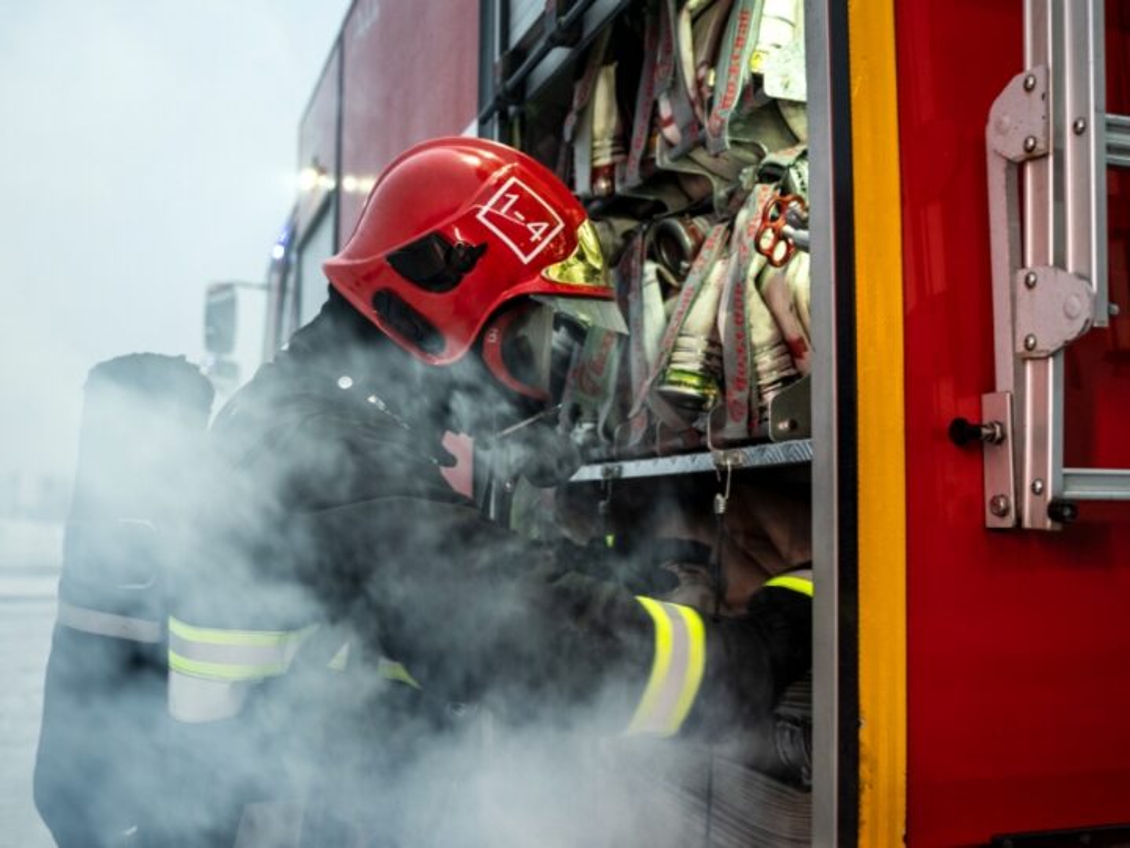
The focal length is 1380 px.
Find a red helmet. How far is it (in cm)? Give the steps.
Location: (468, 247)
Edge pixels: (324, 266), (597, 241)
Size in pixels = sqrt((597 - 324)**2 + (266 - 241)**2) = 274 px
Real size ~ 31.3 cm
Depth = focal length * real size / size in pixels = 1380 * 31.3 / 274 = 157.6 cm
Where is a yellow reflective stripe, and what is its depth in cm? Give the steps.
Location: (236, 635)
Edge pixels: (170, 632), (308, 635)
Size in pixels = sqrt((308 - 170)**2 + (635 - 632)**2) = 138 px
Real size ~ 13.7 cm
Depth = focal length * real size / size in pixels = 1380 * 13.7 / 138 = 137.0 cm
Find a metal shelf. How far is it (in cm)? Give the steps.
Location: (702, 460)
Edge pixels: (570, 479), (812, 451)
Size in pixels = sqrt((812 - 570)**2 + (479 - 451)**2) = 244 px
Real size ~ 28.1 cm
Depth = focal length * real size / size in pixels = 1380 * 28.1 / 244 = 158.9 cm
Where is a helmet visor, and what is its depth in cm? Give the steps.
Location: (589, 278)
Edge pixels: (578, 228), (597, 325)
Size in pixels = sqrt((597 - 578)**2 + (325 - 228)**2) = 99 px
Real size ~ 11.8 cm
Depth = focal length * real size / size in pixels = 1380 * 11.8 / 99 = 164.5 cm
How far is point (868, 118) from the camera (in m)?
1.194
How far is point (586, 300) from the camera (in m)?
1.627
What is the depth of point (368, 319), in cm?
155.0
